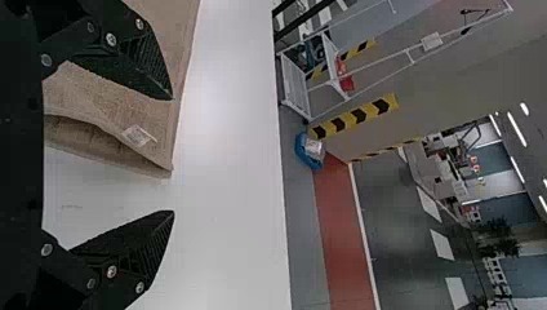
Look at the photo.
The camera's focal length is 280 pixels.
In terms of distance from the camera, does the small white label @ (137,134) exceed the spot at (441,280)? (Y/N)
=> N.
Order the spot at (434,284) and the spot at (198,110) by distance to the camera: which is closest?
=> spot at (198,110)
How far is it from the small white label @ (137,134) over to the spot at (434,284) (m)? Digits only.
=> 5.54
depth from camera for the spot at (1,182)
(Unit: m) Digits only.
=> 0.10
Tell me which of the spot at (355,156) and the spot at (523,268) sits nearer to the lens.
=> spot at (355,156)
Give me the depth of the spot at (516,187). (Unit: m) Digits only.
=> 10.63
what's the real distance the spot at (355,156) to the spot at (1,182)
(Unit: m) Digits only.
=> 3.00
